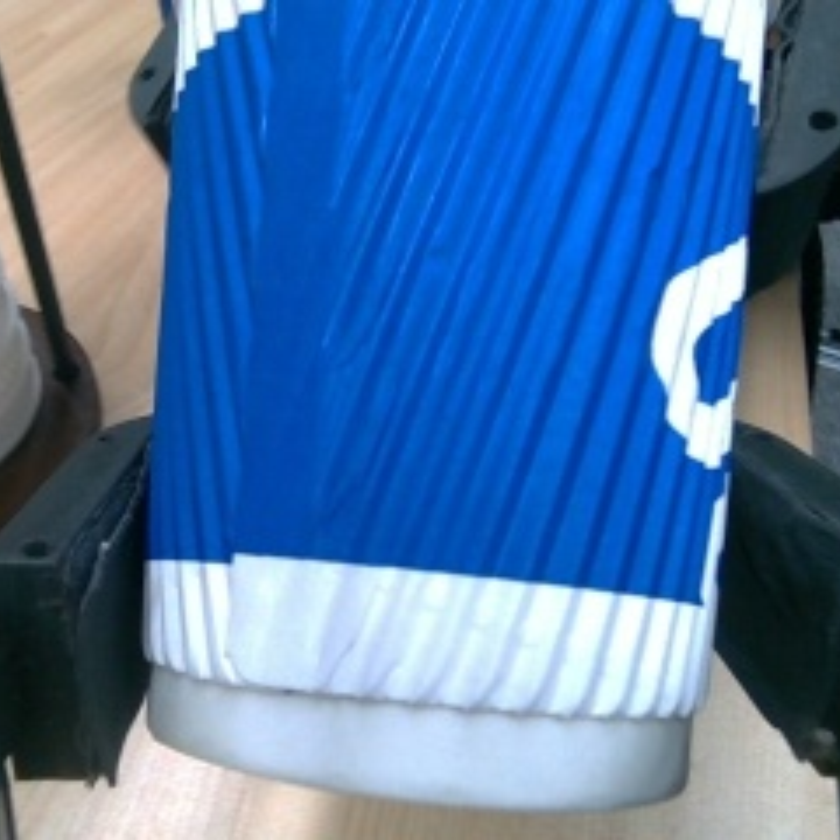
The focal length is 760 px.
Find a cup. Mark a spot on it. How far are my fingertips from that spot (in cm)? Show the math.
Where the fingertips would meet: pixel (412, 470), depth ≈ 11.4 cm
Cup: pixel (463, 166), depth ≈ 5.9 cm
Ahead = object depth - fingertip depth = 5.9 - 11.4 = -5.5 cm
Right of the fingertips ≈ -0.1 cm
Down from the fingertips ≈ -2.7 cm
Total distance = √(ahead² + right² + down²) = √((-5.5)² + (-0.1)² + (-2.7)²) = 6.1 cm
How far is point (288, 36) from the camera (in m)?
0.060
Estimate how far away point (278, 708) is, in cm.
6.3
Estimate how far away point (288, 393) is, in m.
0.062
